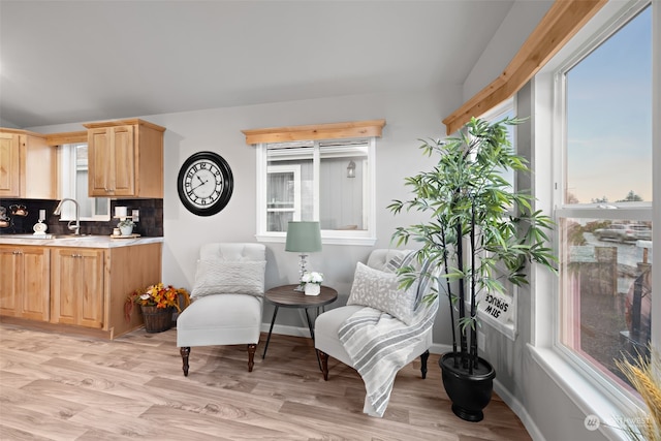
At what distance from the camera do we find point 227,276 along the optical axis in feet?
9.45

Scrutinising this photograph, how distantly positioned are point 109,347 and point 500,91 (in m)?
3.89

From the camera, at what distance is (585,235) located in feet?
4.89

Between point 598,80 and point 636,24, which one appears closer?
point 636,24

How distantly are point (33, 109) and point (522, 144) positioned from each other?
5.27m

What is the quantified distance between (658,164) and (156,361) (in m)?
3.32

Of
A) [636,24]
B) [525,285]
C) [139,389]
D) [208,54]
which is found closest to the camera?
[636,24]

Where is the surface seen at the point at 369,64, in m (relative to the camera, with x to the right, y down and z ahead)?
(0.33, -1.34, 2.61)

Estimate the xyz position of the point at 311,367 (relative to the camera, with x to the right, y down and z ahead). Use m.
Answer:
(-0.16, 1.21, 2.50)

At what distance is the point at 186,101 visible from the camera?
3.32 metres

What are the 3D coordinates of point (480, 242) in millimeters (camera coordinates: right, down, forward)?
(934, 135, 1892)

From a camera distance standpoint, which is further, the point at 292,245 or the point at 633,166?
the point at 292,245

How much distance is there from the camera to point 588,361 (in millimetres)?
1461

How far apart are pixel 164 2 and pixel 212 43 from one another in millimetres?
416

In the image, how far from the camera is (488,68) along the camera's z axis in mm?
2262

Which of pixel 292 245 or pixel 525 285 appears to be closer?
pixel 525 285

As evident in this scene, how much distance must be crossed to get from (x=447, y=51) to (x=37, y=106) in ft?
15.2

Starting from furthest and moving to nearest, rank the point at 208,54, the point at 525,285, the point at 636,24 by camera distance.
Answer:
1. the point at 208,54
2. the point at 525,285
3. the point at 636,24

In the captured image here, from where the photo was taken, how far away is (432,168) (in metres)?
2.82

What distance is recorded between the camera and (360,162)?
3135 millimetres

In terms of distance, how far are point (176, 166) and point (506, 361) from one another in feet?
12.1

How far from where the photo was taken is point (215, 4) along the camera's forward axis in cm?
221

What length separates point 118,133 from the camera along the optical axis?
131 inches
